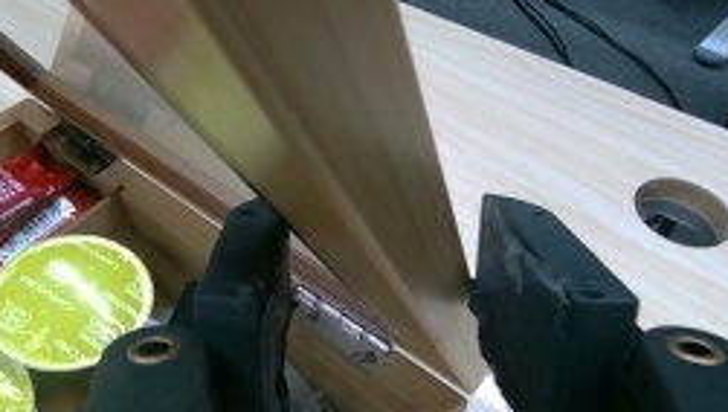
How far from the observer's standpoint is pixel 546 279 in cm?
7.9

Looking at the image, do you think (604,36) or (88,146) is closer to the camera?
(88,146)

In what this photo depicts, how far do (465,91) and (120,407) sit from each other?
0.376 m

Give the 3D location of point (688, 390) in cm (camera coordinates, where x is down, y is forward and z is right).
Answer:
(1.8, 6.4, 3.2)

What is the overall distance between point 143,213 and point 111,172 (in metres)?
0.023

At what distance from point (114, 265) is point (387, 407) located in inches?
4.16

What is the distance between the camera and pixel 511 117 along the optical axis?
0.395 m

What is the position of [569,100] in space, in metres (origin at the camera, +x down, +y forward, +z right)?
(-0.068, 0.409, 0.131)

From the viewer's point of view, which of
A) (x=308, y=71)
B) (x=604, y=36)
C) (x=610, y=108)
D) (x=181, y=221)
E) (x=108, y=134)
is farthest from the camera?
(x=604, y=36)

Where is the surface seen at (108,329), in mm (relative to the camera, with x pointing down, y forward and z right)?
(40, 201, -83)

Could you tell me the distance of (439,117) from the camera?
15.45 inches

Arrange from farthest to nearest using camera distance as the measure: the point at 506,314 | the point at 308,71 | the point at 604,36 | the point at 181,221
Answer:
the point at 604,36 > the point at 181,221 > the point at 506,314 > the point at 308,71

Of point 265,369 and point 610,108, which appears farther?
point 610,108

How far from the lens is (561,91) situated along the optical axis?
415 millimetres

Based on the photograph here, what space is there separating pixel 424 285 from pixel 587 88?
0.359 meters

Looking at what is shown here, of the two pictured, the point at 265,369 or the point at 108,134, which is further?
the point at 108,134

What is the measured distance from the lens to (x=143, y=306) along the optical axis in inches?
8.27

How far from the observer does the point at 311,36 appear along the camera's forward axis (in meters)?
0.055

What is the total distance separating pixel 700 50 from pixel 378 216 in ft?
5.618

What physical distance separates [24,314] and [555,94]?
335 millimetres

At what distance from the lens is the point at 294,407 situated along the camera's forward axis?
7.57 inches

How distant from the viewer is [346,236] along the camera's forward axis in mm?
80

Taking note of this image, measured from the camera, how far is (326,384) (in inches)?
8.43
